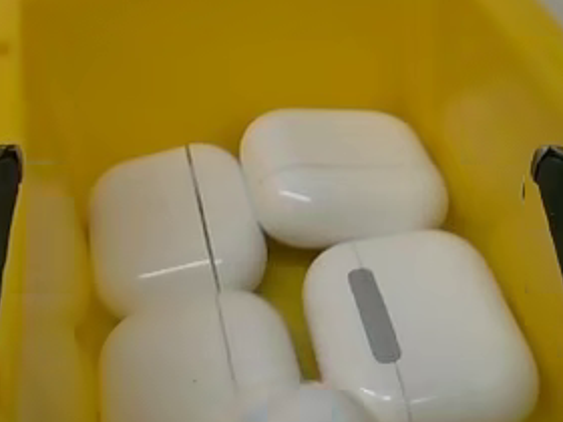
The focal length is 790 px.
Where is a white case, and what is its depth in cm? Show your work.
Pixel: (415, 334)
Edges: (318, 364), (513, 318)
Size in pixels = sqrt((513 - 318)**2 + (364 - 318)**2) = 200 px
True size ~ 4.0 cm
Depth = focal length * true size / size in pixels = 790 * 4.0 / 200 = 15.8 cm
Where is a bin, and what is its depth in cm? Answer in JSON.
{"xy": [385, 7], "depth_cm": 19.2}
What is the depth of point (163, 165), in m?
0.203
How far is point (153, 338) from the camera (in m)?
0.171
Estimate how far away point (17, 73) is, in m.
0.160
